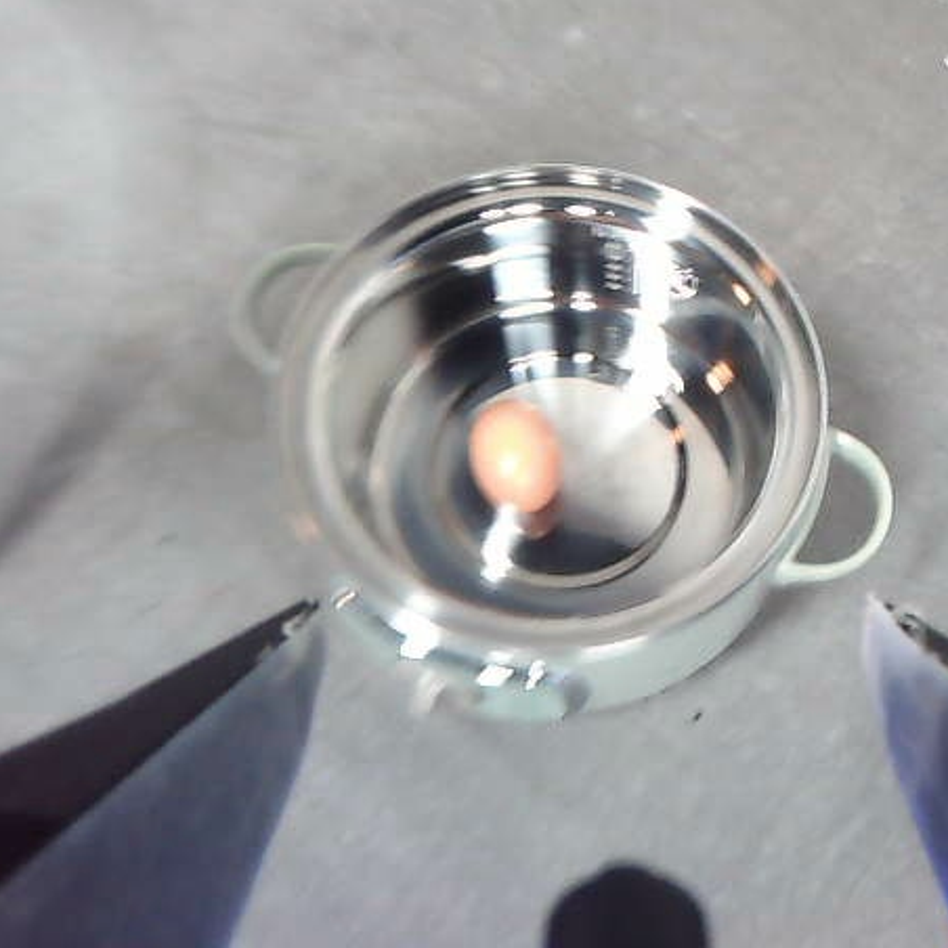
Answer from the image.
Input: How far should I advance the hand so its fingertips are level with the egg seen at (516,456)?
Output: 12 inches
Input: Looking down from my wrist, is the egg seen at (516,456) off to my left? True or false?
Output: true
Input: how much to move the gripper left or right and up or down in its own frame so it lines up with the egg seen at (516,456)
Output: left by 2 inches, down by 4 inches
